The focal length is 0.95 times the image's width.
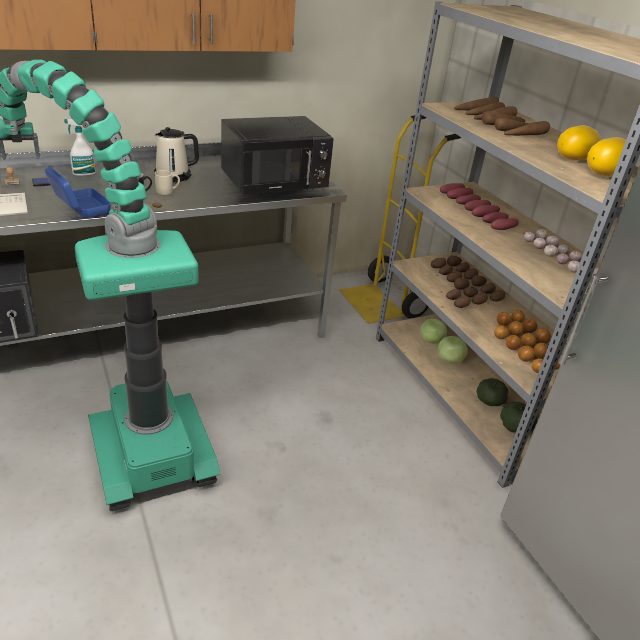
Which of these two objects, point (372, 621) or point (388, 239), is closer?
point (372, 621)

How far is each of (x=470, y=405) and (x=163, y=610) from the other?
1.700 metres

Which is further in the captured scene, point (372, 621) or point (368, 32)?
point (368, 32)

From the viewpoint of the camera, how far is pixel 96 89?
2971 millimetres

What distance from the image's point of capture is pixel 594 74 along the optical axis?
109.39 inches

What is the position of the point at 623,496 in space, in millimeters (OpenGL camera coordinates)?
(976, -567, -1973)

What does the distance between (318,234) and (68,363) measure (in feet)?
5.619

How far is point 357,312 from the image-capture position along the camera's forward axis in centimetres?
386.6

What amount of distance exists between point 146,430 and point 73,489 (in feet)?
1.308

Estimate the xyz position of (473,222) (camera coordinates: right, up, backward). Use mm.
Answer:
(712, 453, -2849)

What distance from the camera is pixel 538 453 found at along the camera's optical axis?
230.6 cm

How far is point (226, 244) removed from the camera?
3.747 meters

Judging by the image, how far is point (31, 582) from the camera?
220.2 cm

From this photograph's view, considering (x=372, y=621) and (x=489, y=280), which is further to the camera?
(x=489, y=280)

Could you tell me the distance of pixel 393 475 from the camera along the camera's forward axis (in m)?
2.779

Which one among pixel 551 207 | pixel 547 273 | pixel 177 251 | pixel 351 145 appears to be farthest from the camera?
pixel 351 145

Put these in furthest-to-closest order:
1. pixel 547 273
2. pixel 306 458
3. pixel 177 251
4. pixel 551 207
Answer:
pixel 551 207, pixel 306 458, pixel 547 273, pixel 177 251

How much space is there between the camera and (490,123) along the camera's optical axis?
2.646 meters

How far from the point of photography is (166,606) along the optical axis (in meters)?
2.176

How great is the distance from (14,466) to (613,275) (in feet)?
8.024

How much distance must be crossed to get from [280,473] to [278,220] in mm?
1692

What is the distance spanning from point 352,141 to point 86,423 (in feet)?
7.212

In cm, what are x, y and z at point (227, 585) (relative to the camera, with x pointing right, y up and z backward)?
(-34.1, -97.9, -226.3)
